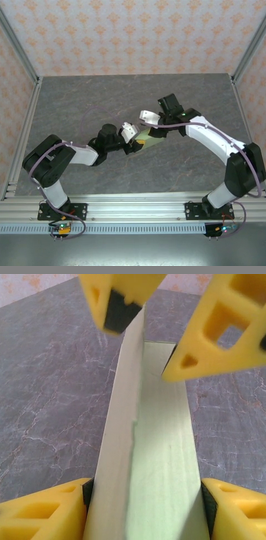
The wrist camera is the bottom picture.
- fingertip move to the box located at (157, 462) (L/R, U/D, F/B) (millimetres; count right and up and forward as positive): (4, 17, -3)
